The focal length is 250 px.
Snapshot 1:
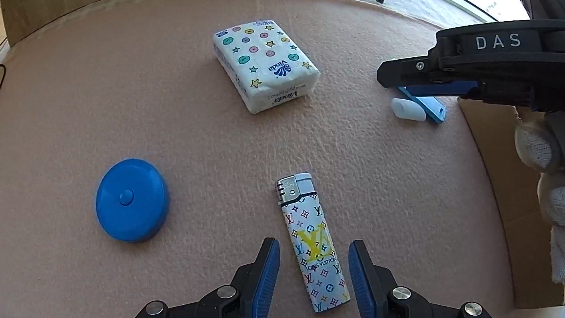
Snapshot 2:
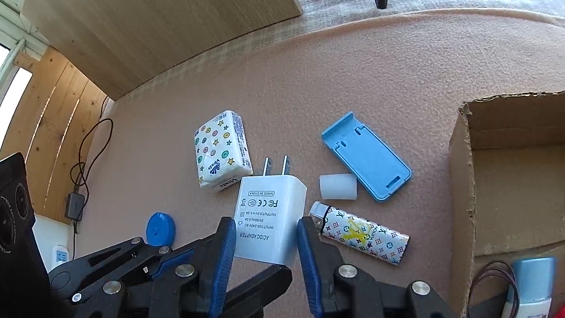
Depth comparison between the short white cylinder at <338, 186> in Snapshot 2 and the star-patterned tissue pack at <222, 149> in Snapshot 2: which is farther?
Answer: the star-patterned tissue pack
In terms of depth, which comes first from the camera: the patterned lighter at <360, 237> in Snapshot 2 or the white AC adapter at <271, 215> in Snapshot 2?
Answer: the white AC adapter
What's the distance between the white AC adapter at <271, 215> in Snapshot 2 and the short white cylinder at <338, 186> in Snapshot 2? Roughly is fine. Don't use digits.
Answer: eighty-two millimetres
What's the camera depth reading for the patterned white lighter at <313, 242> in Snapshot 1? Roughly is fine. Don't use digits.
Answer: one hundred thirty-four millimetres
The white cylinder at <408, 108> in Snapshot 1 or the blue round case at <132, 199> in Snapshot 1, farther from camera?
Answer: the white cylinder
